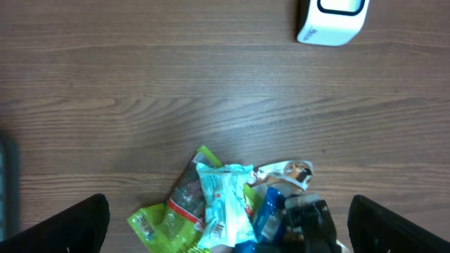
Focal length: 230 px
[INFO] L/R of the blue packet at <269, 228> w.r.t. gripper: right
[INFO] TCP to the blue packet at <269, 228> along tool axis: 0.168 meters
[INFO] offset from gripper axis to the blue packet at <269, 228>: right 0.066 meters; down 0.211 meters
